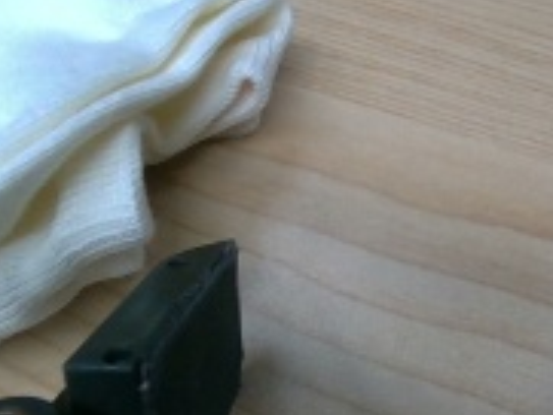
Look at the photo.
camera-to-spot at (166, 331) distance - 3 inches
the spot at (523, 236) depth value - 4 inches
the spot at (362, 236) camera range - 5 inches
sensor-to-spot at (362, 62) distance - 6 inches
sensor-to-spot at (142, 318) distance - 3 inches
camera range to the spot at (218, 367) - 3 inches
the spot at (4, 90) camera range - 4 inches
